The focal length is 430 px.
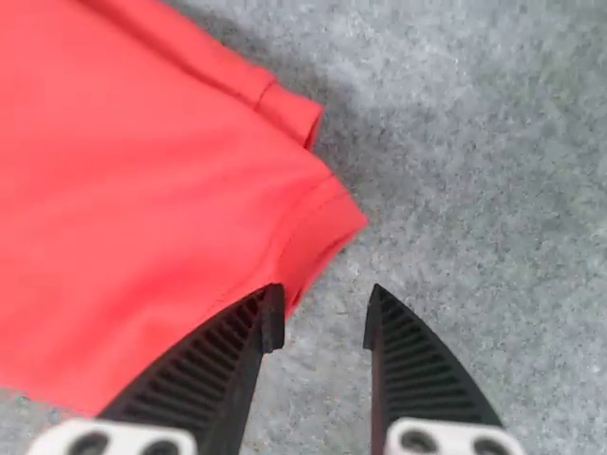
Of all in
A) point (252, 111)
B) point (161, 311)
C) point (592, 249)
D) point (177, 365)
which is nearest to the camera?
point (177, 365)

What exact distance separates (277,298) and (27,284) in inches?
3.70

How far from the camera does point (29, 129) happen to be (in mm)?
138

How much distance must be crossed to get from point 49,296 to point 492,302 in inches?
6.84

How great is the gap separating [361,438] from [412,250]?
0.097 metres

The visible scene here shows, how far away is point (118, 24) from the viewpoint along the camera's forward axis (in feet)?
0.445

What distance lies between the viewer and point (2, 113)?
0.137 meters

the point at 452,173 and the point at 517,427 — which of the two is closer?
the point at 452,173

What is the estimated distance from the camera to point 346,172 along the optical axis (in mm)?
164

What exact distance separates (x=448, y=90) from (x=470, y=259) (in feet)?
0.224

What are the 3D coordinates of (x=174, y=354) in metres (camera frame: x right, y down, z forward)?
(-0.031, 0.028, 0.096)

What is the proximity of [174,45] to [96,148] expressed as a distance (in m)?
0.042

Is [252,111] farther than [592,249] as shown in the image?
No

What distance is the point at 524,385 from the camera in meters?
0.198

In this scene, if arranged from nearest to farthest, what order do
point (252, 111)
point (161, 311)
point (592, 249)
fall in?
1. point (252, 111)
2. point (161, 311)
3. point (592, 249)

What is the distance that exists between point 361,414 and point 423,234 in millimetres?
90

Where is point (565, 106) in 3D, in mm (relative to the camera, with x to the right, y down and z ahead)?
(95, -45, 161)

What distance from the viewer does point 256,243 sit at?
0.498 feet

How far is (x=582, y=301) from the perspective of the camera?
18.7 centimetres

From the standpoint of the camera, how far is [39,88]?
0.135 metres

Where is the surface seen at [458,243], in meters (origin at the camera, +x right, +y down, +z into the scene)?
(0.059, 0.006, 0.175)

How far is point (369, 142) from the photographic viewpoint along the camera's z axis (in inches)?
6.33

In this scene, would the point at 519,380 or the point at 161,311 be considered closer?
the point at 161,311
